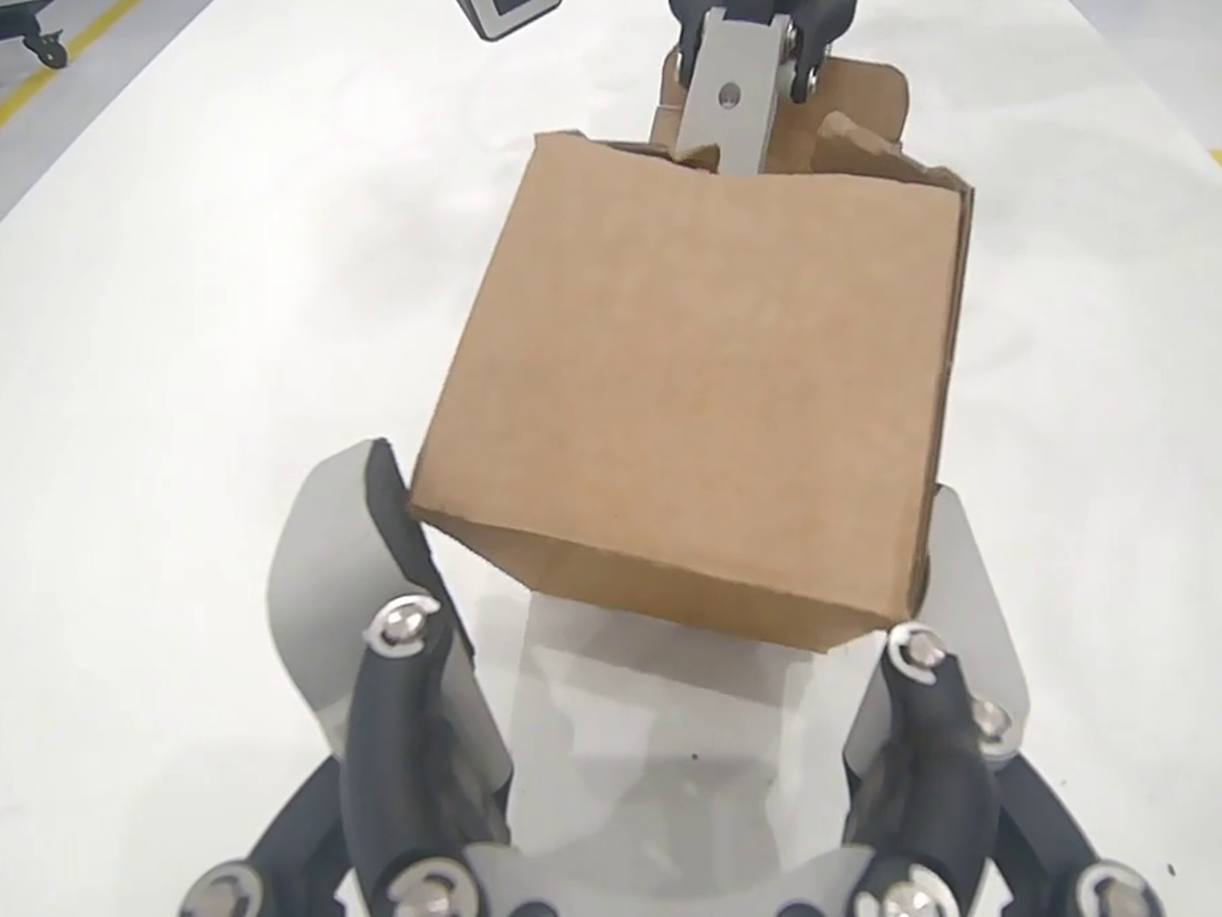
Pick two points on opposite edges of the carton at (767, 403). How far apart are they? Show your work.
Real size ≈ 8.3 cm
Edge pixels: (453, 360), (941, 428)
Size in the image = √((941 − 453)² + (428 − 360)²) = 493 px
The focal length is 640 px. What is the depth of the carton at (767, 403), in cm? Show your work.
Distance = focal length × real size ÷ size in the image = 640 × 8.3 ÷ 493 = 10.8 cm
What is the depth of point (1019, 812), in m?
0.081
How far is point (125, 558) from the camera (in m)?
0.174
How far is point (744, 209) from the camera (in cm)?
11.6
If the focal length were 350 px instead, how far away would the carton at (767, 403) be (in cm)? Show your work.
Distance = focal length × real size ÷ size in the image = 350 × 8.3 ÷ 493 = 5.9 cm
